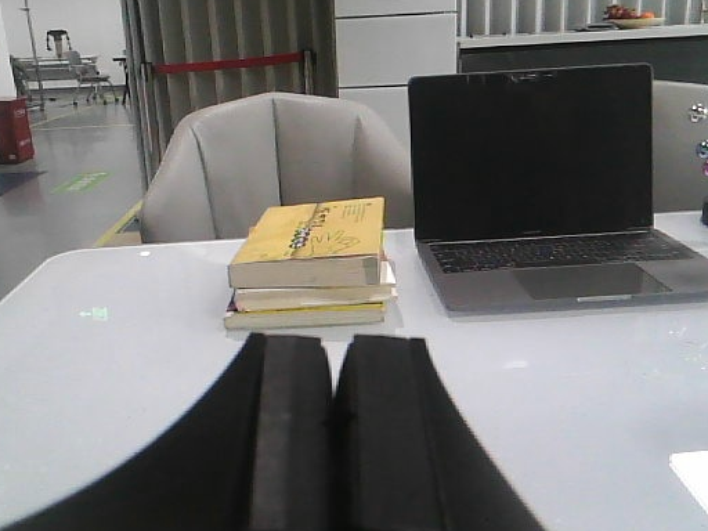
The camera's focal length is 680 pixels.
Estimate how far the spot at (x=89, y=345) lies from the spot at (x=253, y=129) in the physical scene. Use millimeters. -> 626 millimeters
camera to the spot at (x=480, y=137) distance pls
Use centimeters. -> 82.0 centimeters
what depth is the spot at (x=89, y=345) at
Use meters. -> 0.641 meters
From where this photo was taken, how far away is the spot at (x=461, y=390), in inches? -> 21.0 inches
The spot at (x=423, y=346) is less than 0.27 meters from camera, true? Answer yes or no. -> yes
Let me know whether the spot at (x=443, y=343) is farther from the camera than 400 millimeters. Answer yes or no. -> yes
